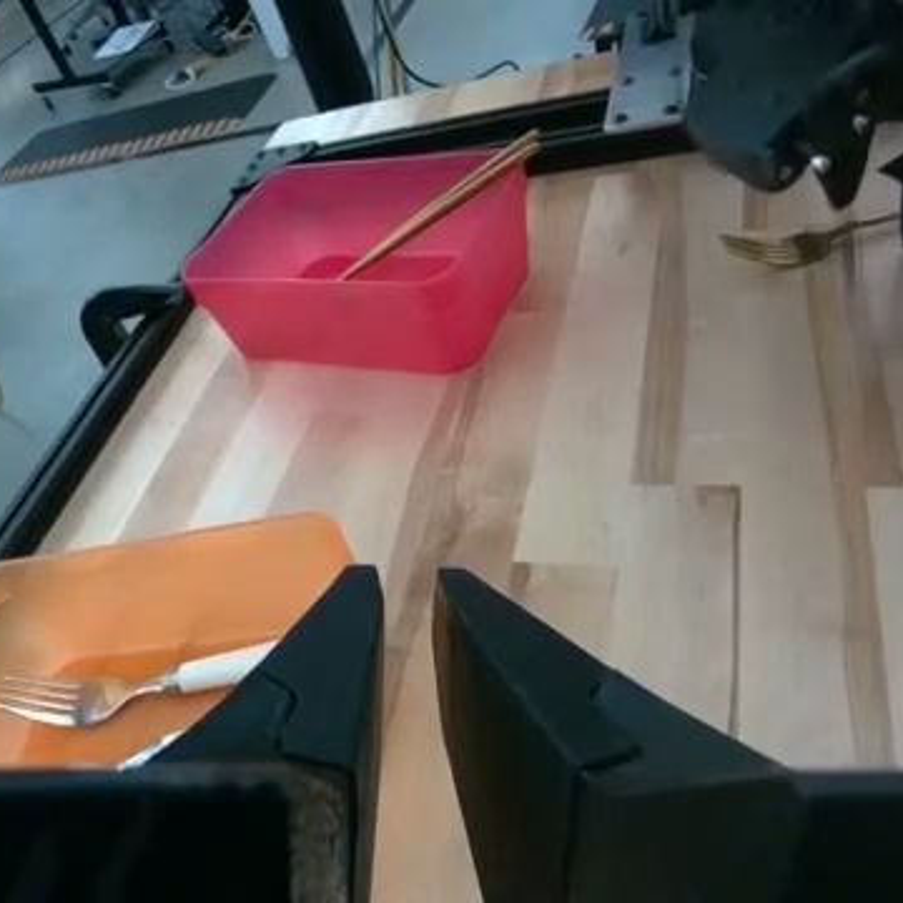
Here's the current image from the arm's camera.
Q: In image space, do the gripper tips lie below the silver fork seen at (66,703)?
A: no
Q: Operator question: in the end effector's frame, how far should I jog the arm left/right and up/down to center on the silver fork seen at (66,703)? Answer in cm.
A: 13.0 centimetres to the left; 17.1 centimetres down
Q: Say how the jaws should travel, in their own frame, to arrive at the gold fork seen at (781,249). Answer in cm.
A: 22.2 centimetres to the right; 1.4 centimetres up; 33.6 centimetres forward
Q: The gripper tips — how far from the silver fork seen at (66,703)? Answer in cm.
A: 29.7 centimetres
